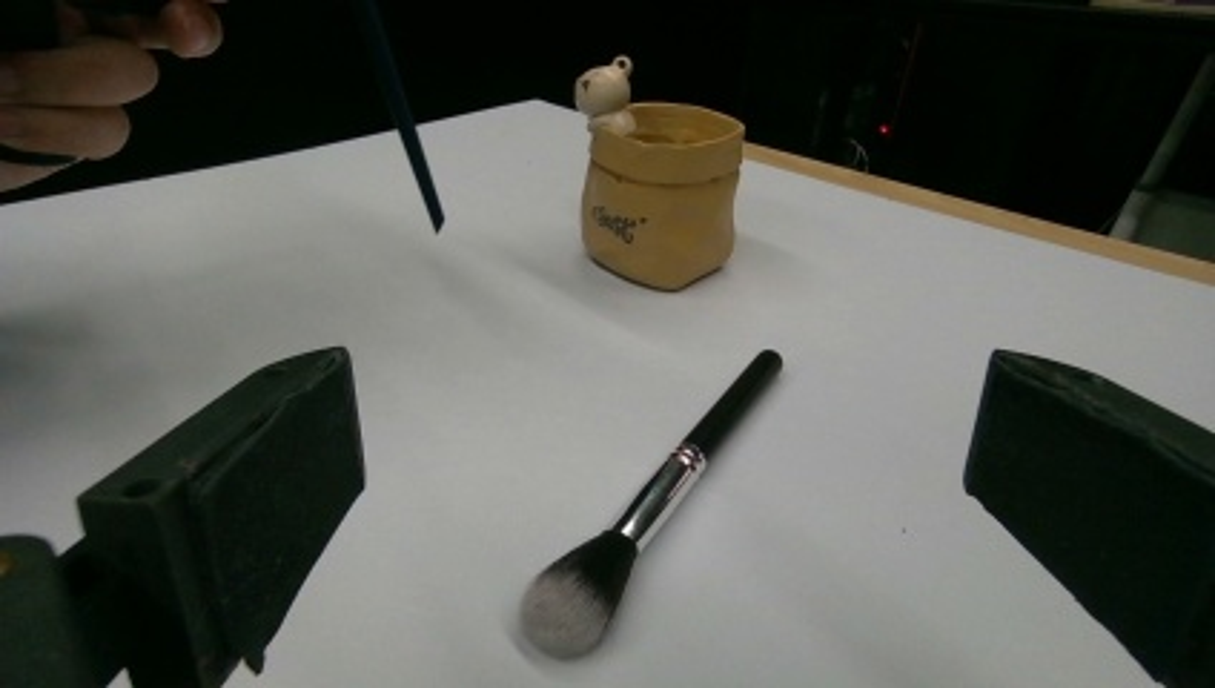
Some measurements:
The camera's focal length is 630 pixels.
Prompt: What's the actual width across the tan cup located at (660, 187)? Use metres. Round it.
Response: 0.07 metres

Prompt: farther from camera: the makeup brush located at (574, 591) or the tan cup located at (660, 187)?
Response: the tan cup

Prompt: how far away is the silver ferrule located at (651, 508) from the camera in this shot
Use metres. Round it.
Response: 0.19 metres

